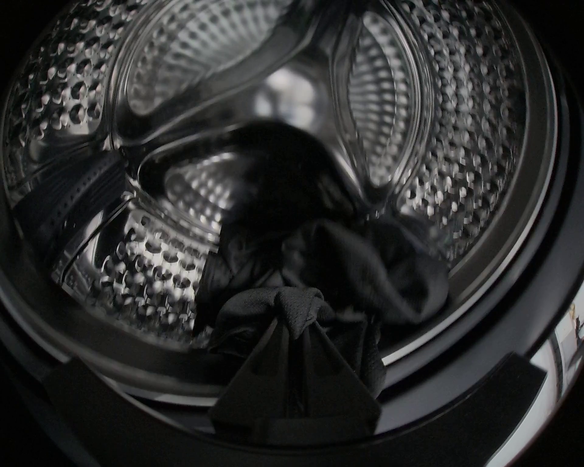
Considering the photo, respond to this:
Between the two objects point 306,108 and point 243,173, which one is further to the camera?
point 243,173

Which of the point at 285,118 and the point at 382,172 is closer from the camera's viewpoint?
the point at 285,118

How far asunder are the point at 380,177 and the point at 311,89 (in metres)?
0.189

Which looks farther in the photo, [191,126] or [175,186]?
[175,186]

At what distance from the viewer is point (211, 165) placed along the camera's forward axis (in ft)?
0.616

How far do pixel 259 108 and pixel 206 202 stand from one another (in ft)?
0.472

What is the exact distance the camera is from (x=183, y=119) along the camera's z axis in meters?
0.142

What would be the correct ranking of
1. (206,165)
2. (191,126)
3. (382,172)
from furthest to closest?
(382,172) > (206,165) > (191,126)

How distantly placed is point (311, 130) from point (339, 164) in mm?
64

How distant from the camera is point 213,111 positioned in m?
0.142

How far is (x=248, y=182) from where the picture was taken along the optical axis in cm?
20.1

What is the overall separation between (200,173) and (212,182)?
2.1cm

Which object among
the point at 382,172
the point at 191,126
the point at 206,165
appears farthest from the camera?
the point at 382,172

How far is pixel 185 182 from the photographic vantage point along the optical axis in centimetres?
19.6

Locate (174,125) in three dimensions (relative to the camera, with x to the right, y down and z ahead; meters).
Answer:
(-0.146, -0.134, 0.144)

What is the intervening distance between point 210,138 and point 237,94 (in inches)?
2.42

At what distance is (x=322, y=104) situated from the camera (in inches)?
6.07

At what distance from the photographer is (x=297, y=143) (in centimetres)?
18.4

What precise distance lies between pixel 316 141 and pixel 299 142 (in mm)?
23

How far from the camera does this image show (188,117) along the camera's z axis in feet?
0.465

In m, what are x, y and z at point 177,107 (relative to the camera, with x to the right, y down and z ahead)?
(-0.138, -0.151, 0.132)

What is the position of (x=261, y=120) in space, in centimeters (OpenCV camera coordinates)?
(-3.6, -13.1, 15.9)

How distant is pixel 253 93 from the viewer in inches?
5.38
